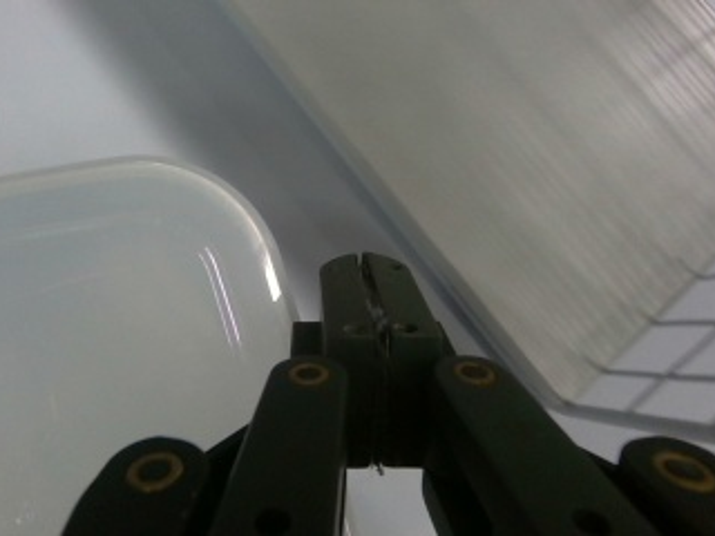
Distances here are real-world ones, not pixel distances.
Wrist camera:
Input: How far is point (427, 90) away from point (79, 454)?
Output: 15.9 cm
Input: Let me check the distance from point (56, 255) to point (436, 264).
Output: 12.3 cm
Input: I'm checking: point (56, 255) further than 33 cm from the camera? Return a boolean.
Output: false
